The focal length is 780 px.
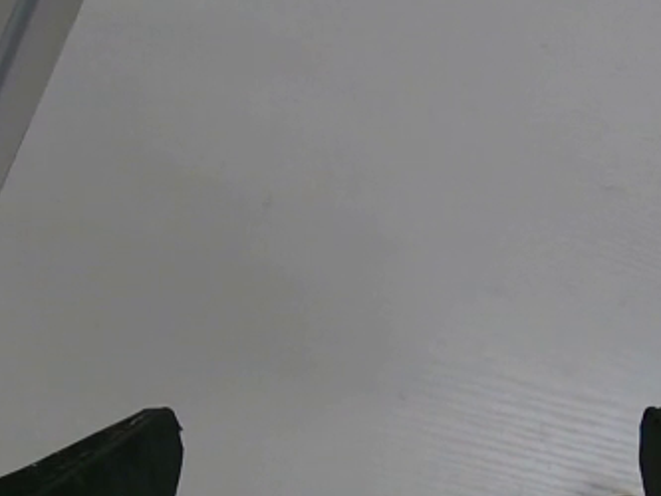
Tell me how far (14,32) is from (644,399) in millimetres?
321

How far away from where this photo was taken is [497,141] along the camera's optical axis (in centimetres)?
35.7

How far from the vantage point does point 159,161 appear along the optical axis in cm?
34.3

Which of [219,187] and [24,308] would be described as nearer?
[24,308]

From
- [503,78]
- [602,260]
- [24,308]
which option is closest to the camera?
[24,308]

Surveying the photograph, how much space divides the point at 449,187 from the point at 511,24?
9.3 cm

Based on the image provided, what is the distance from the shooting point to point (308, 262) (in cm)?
33.1

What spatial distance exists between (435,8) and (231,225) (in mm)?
145

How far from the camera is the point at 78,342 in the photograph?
31.4 centimetres

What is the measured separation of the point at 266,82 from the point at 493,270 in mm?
130

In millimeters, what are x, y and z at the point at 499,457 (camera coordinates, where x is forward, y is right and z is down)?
(306, 69, 86)

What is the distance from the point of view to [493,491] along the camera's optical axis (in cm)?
30.1

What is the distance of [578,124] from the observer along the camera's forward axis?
363 mm

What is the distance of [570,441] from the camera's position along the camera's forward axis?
1.016 ft

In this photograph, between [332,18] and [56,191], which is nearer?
[56,191]

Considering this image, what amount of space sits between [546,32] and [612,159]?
71mm

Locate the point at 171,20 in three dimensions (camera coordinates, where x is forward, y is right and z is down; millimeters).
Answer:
(367, -68, -99)

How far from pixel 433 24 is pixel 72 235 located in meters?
0.188

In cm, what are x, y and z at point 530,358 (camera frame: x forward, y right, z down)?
(32.2, 8.5, 4.7)

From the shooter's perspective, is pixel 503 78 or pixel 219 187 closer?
pixel 219 187

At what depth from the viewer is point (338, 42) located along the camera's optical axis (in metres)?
0.369

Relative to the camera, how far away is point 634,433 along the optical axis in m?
0.312

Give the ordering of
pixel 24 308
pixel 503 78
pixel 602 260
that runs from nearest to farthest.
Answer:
1. pixel 24 308
2. pixel 602 260
3. pixel 503 78
